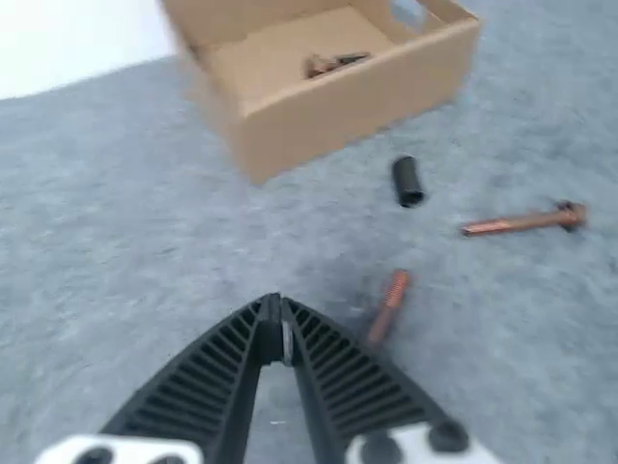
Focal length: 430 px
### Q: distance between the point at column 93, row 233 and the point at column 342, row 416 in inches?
That's roughly 11.0 in.

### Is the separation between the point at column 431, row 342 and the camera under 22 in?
Yep

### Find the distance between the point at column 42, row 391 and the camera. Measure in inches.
Around 9.8 in.

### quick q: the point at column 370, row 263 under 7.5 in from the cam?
Nope

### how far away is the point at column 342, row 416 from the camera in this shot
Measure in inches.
The point at column 342, row 416 sits about 3.3 in away.

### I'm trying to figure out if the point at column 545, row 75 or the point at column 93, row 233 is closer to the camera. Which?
The point at column 93, row 233, by the look of it.

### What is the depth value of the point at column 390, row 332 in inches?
I'd say 10.1 in.

